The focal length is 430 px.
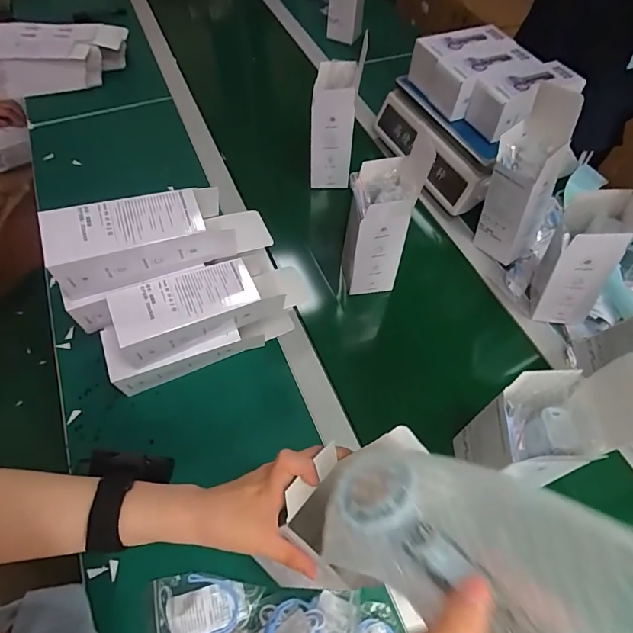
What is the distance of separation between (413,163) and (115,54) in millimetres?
802

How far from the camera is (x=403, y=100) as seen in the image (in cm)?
80.3

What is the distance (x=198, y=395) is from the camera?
599 millimetres

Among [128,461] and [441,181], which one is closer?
[128,461]

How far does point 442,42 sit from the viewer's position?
2.358 feet

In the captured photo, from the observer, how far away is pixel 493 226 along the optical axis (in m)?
0.681

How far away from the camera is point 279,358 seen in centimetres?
61.9

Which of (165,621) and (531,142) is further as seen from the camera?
(531,142)

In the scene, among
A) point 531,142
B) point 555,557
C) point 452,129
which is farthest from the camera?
point 452,129

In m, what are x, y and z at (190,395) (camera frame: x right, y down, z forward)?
(-0.174, 0.109, 0.596)

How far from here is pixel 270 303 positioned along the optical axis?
530 millimetres

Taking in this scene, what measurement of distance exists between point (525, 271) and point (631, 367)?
0.372 m

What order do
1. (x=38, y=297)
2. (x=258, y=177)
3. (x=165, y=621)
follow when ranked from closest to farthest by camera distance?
(x=165, y=621) → (x=38, y=297) → (x=258, y=177)

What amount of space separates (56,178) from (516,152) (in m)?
0.851

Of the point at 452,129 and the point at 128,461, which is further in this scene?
the point at 452,129

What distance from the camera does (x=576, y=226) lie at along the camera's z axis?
544 millimetres

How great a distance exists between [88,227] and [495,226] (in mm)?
567

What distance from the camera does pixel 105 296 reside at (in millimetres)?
492

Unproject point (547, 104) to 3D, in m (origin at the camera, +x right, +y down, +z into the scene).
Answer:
(0.310, -0.283, 0.577)

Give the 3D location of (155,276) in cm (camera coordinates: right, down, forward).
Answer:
(-18.8, -4.7, 50.6)

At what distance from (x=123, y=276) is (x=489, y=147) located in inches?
23.10

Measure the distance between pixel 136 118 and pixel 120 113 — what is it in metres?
0.031

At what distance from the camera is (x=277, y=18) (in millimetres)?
1371
